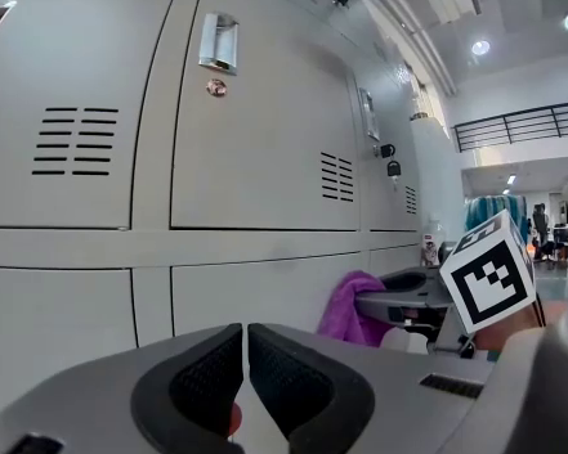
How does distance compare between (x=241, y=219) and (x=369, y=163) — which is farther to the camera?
(x=369, y=163)

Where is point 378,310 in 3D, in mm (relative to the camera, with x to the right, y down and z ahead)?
(110, 93, 209)

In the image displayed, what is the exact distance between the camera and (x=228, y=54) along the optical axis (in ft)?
0.544

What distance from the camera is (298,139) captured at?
0.219 meters

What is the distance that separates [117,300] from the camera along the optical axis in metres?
0.107

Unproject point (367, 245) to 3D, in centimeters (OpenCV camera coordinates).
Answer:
(13.2, 2.8, 30.5)

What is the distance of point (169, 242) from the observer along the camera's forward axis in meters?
0.134

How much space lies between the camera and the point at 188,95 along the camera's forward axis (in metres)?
0.143

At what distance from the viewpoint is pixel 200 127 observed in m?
0.150

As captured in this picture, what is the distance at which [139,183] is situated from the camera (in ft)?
0.395

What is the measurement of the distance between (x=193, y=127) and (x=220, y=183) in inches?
2.19

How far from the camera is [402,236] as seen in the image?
0.399 metres

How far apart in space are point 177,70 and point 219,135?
7.9 cm

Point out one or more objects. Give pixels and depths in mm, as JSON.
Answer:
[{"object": "purple cloth", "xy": [350, 304], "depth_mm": 236}]

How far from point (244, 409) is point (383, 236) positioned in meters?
0.335

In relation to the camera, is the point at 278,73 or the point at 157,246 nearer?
the point at 157,246

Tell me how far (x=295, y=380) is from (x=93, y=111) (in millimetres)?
220

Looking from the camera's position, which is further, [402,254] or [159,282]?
[402,254]
